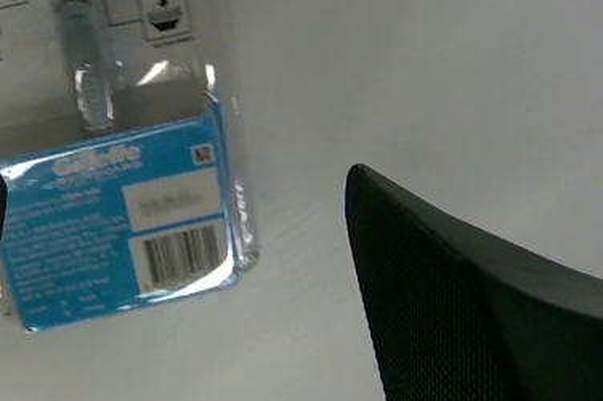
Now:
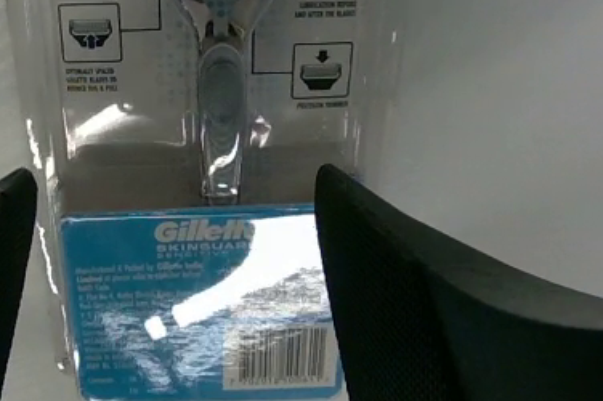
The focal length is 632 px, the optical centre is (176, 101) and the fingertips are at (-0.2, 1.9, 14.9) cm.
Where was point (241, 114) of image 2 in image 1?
[102, 57]
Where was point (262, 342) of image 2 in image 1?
[164, 247]
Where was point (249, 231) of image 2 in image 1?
[130, 153]
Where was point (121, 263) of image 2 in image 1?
[30, 201]
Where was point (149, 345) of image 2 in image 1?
[71, 269]
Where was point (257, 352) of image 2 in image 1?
[162, 257]
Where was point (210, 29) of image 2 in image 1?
out of view
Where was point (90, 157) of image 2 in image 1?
out of view
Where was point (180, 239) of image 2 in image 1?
[75, 171]
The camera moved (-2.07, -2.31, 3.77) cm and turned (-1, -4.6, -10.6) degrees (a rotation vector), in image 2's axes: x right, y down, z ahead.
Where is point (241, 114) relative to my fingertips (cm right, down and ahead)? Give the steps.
Same point in image 1: (102, 57)
Lens distortion: small
Without the rotation = (102, 57) rotated by (1, 4.6, 10.6) degrees = (163, 38)
Disparity in x = 163 - 241 = -78 px
Pixels from centre = 163 - 176 = -13 px
Depth = (focal length * move right - pixels from centre * move ahead) / disparity = (632 * (-2.07) - (-13) * 3.77) / (-78) = (-1308.24 - (-49.01)) / (-78) = -1259.23 / (-78) = 16.1 cm
Right of the camera = (x - centre x) * depth / focal length = (241 - 176) * 16.1 / 632 = 1.7 cm
Down from the camera = (y - centre y) * depth / focal length = (114 - 101) * 16.1 / 632 = 0.3 cm
Offset = (right, down, depth) - fingertips = (1.7, 0.3, 16.1) - (-0.2, 1.9, 14.9) = (1.9, -1.6, 1.2) cm
Would the fingertips close on that exact spot? no
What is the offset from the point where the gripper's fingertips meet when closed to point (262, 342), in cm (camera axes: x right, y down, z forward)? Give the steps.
Same point in image 1: (164, 247)
Lens distortion: small
Without the rotation = (164, 247) rotated by (1, 4.6, 10.6) degrees = (189, 235)
Disparity in y = 235 - 342 = -107 px
Pixels from centre = 235 - 101 = 134 px
Depth = (focal length * move down - pixels from centre * move ahead) / disparity = (632 * (-2.31) - 134 * 3.77) / (-107) = (-1459.92 - 505.18) / (-107) = -1965.1 / (-107) = 18.4 cm
Right of the camera = (x - centre x) * depth / focal length = (262 - 176) * 18.4 / 632 = 2.5 cm
Down from the camera = (y - centre y) * depth / focal length = (342 - 101) * 18.4 / 632 = 7.0 cm
Offset = (right, down, depth) - fingertips = (2.5, 7.0, 18.4) - (-0.2, 1.9, 14.9) = (2.7, 5.1, 3.5) cm
Would the fingertips close on that exact spot? no
